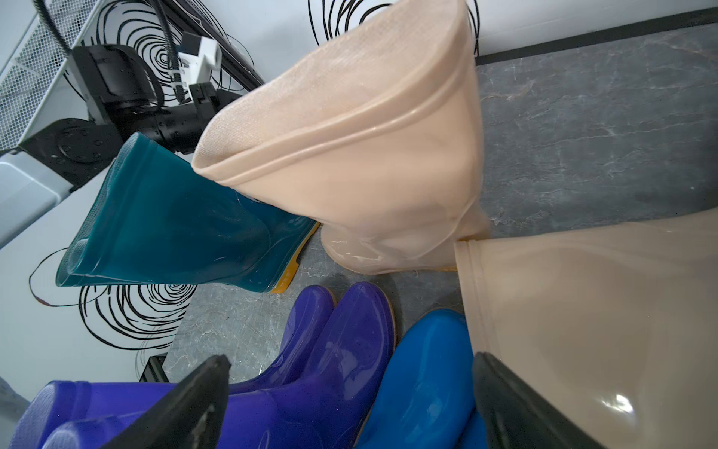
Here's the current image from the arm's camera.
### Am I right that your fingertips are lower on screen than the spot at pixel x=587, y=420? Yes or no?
No.

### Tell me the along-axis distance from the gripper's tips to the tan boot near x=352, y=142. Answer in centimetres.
5.1 centimetres.

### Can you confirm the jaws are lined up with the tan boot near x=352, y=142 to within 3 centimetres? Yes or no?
no

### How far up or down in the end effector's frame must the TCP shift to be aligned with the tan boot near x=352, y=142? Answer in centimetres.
6.8 centimetres up.

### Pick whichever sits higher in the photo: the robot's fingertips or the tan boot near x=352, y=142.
The tan boot near x=352, y=142.

